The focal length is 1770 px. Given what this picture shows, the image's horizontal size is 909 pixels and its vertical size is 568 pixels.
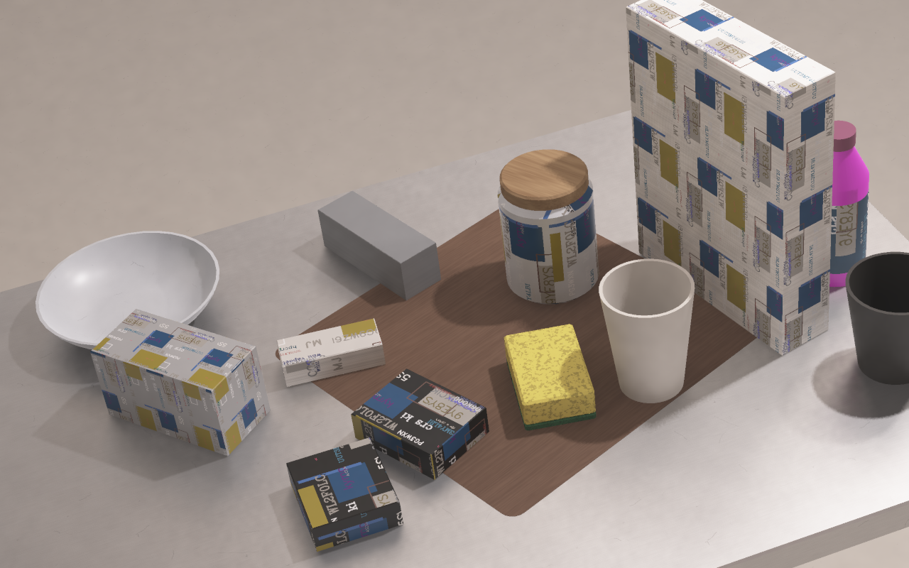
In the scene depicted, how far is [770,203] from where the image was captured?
1.464 metres

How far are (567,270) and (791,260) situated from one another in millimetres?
216

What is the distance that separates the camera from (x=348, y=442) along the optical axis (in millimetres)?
1520

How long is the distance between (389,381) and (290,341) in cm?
9.8

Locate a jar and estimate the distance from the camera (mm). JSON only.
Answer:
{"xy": [548, 226], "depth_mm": 1577}

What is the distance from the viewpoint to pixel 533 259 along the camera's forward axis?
5.260 feet

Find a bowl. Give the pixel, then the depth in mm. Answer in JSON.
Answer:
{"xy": [126, 285], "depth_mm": 1727}

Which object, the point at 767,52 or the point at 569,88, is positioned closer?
the point at 767,52

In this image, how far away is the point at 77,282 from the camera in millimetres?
1715

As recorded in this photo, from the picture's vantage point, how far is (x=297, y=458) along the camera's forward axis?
1.511m

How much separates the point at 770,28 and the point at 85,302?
208.0 centimetres

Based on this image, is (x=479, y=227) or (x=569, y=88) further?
(x=569, y=88)

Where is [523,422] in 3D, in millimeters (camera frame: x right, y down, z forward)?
(59, 117, 1509)

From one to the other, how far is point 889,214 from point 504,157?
51.37 inches

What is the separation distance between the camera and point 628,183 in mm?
1779

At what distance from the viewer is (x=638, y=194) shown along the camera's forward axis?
5.381 ft

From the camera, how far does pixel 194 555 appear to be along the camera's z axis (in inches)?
56.40

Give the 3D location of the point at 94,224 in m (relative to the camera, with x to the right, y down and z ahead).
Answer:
(-0.646, -0.108, 3.185)

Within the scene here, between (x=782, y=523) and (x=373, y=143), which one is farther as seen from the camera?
(x=373, y=143)
